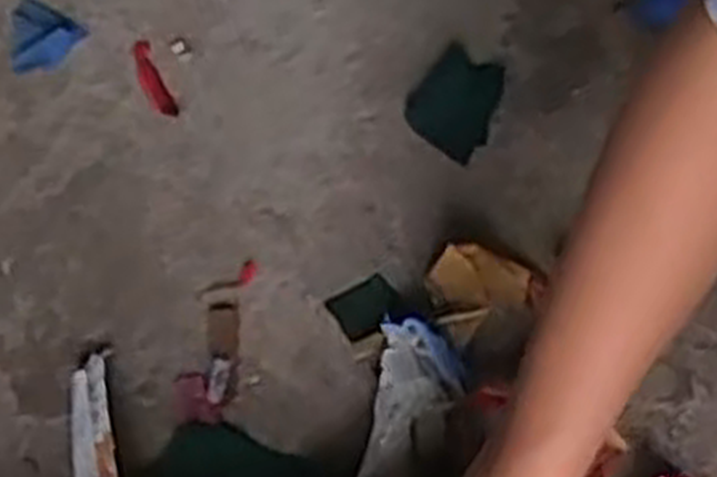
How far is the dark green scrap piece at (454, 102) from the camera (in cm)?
69.3
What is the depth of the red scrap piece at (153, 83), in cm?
71.3
